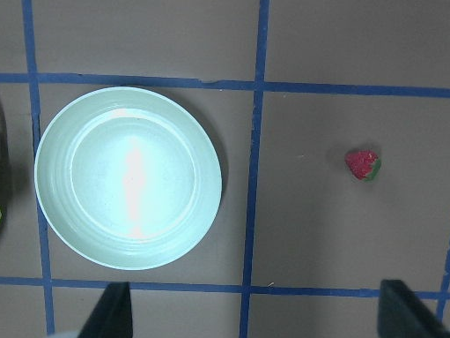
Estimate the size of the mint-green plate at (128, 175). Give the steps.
True span ≈ 19.7 cm
Opposite edges: (34, 178), (220, 178)
Span in pixels = 220 - 34 = 186 px
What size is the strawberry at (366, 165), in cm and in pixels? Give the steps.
True span ≈ 3.4 cm
Opposite edges: (347, 165), (380, 165)
Span in pixels = 380 - 347 = 33 px
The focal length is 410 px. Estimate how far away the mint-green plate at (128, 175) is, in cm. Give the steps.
Depth = focal length × true span / span in pixels = 410 × 19.7 / 186 = 43.4 cm
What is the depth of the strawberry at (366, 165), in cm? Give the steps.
Depth = focal length × true span / span in pixels = 410 × 3.4 / 33 = 42.2 cm
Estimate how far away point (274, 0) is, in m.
0.416
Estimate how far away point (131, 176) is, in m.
0.453
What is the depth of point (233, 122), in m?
0.445
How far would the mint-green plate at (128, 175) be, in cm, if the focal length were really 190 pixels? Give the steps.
Depth = focal length × true span / span in pixels = 190 × 19.7 / 186 = 20.1 cm
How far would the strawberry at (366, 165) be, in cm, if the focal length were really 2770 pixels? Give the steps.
Depth = focal length × true span / span in pixels = 2770 × 3.4 / 33 = 285.4 cm
